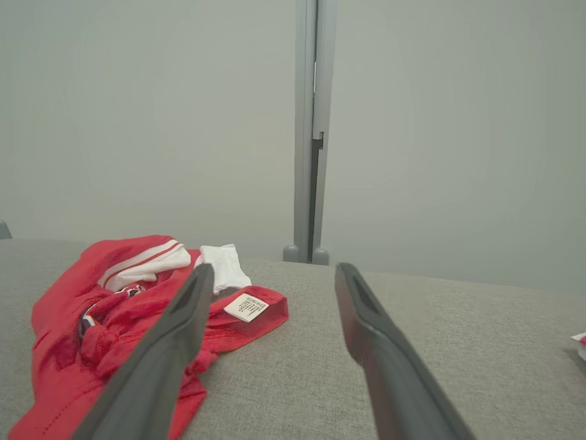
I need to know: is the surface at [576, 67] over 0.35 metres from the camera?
Yes.
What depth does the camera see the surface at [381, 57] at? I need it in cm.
57.9 centimetres or so.
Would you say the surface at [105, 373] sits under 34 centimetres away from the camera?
Yes.
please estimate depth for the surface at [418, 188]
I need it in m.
I'd say 0.645 metres.
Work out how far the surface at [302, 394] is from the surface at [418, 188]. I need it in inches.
Roughly 21.2 inches.
